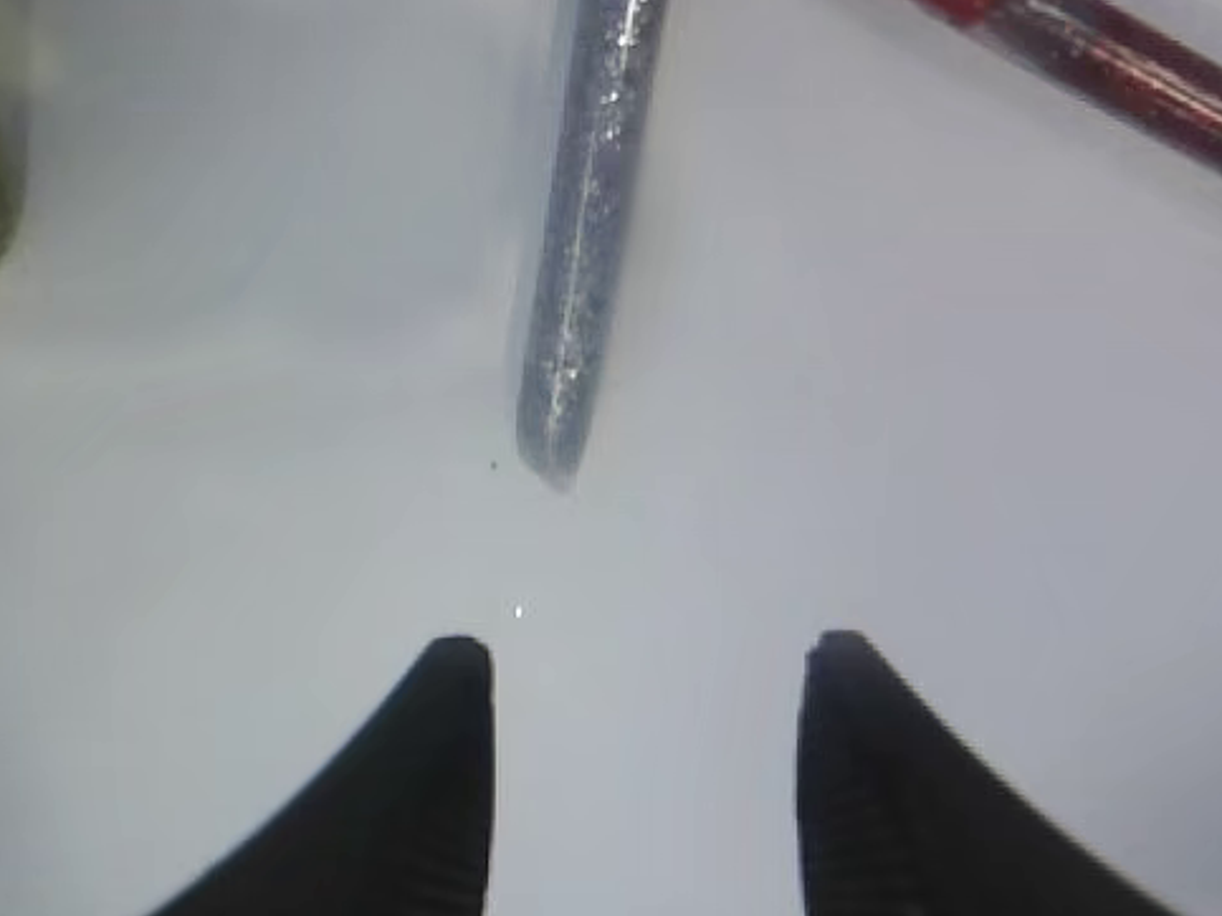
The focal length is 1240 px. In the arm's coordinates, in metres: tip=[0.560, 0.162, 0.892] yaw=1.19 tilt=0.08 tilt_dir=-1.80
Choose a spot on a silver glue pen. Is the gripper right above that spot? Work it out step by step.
Silver glue pen: at (585, 208)
Going straight down, the gripper lands at: (690, 327)
Offset right in the image: about -0.018 m
Offset up in the image: about 0.024 m
Image right, in the arm's axes = (cos(yaw), sin(yaw)) = (cos(1.19), sin(1.19)) = (0.372, 0.928)
Image up, in the arm's axes = (-sin(yaw), cos(yaw)) = (-0.928, 0.372)
Move = offset right * image right + offset up * image up = -0.018 * (0.372, 0.928) + 0.024 * (-0.928, 0.372) = (-0.029, -0.008) m
New position = tip + move = (0.560, 0.162) + (-0.029, -0.008) = (0.531, 0.154) m
Length of the move = sqrt((-0.029)^2 + (-0.008)^2) = 0.030 m
Lined up (within 0.02 m)? 0.030 >= 0.02, so no
